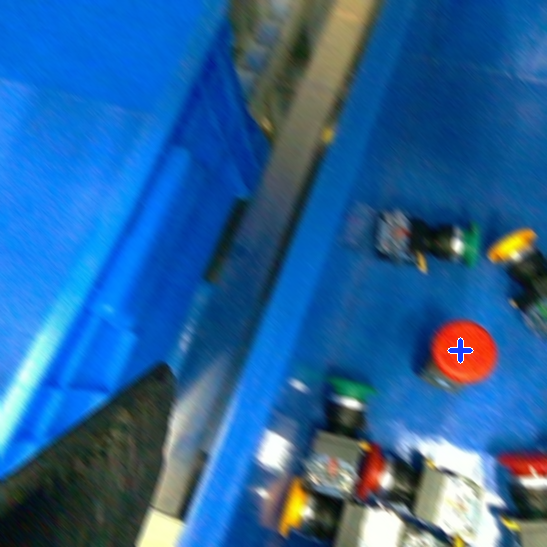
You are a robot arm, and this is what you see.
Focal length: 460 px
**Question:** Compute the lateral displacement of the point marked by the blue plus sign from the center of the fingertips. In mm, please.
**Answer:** 75 mm right

